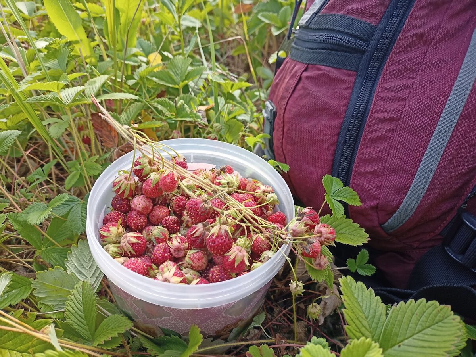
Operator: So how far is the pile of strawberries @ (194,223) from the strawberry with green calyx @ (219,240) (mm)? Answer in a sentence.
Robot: The distance is about 29 mm.
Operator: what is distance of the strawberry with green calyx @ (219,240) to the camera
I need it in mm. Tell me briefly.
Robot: Estimated at 260 mm.
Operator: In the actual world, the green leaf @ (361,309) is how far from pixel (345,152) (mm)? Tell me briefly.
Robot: About 116 mm.
